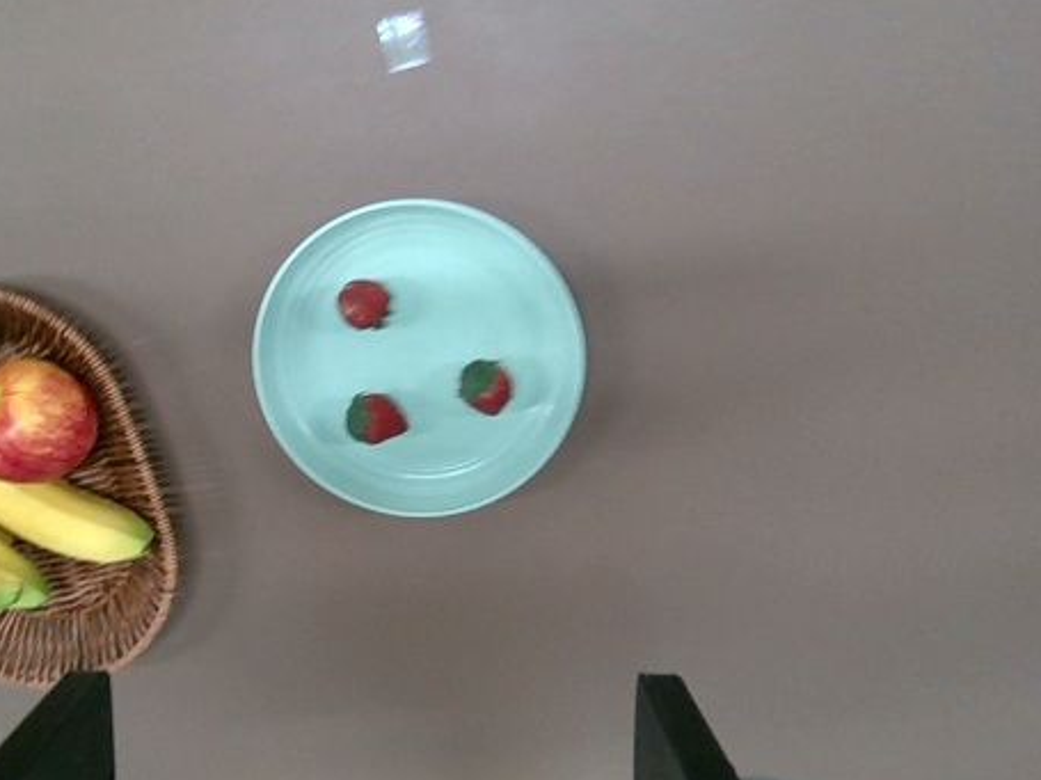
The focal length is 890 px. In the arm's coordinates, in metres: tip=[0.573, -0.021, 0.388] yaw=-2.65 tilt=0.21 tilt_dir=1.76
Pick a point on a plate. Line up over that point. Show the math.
Plate: at (479, 291)
Where the gripper would land: (455, 278)
Error right in the picture ≈ 0.015 m
Error up in the picture ≈ -0.008 m
Picture right, in the arm's axes = (cos(yaw), sin(yaw)) = (cos(-2.65), sin(-2.65)) = (-0.882, -0.472)
Picture up, in the arm's axes = (-sin(yaw), cos(yaw)) = (0.472, -0.882)
Move = error right × picture right + error up × picture up = 0.015 × (-0.882, -0.472) + (-0.008) × (0.472, -0.882) = (-0.017, 0.000) m
Target = tip + move = (0.573, -0.021) + (-0.017, 0.000) = (0.556, -0.021) m
Distance to move = √((-0.017)² + 0.000²) = 0.017 m
Lined up already (within 0.02 m)? 0.017 < 0.02, so yes
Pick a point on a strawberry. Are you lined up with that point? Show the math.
Strawberry: at (371, 422)
Where the gripper would land: (455, 278)
Error right in the picture ≈ -0.051 m
Error up in the picture ≈ -0.082 m
Picture right, in the arm's axes = (cos(yaw), sin(yaw)) = (cos(-2.65), sin(-2.65)) = (-0.882, -0.472)
Picture up, in the arm's axes = (-sin(yaw), cos(yaw)) = (0.472, -0.882)
Move = error right × picture right + error up × picture up = -0.051 × (-0.882, -0.472) + (-0.082) × (0.472, -0.882) = (0.006, 0.096) m
Target = tip + move = (0.573, -0.021) + (0.006, 0.096) = (0.579, 0.075) m
Distance to move = √(0.006² + 0.096²) = 0.096 m
Lined up (within 0.02 m)? 0.096 ≥ 0.02, so no
